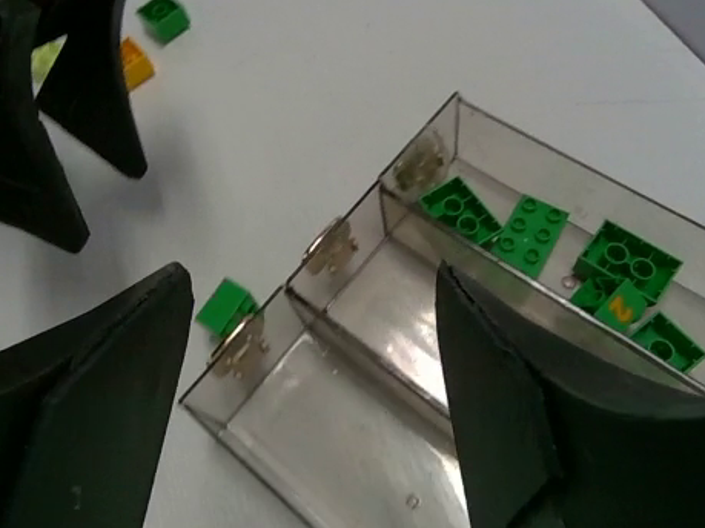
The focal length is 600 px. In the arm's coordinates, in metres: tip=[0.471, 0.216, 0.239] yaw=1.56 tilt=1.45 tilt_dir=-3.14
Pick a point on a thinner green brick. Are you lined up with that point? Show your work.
Thinner green brick: at (231, 303)
Going straight down, the gripper lands at: (375, 451)
Error right in the picture ≈ -0.081 m
Error up in the picture ≈ 0.079 m
Picture right, in the arm's axes = (cos(yaw), sin(yaw)) = (cos(1.56), sin(1.56)) = (0.011, 1.000)
Picture up, in the arm's axes = (-sin(yaw), cos(yaw)) = (-1.000, 0.011)
Move = error right × picture right + error up × picture up = -0.081 × (0.011, 1.000) + 0.079 × (-1.000, 0.011) = (-0.080, -0.080) m
Goal = tip + move = (0.471, 0.216) + (-0.080, -0.080) = (0.391, 0.136) m
Distance to move = √((-0.080)² + (-0.080)²) = 0.113 m
Lined up (within 0.02 m)? 0.113 ≥ 0.02, so no
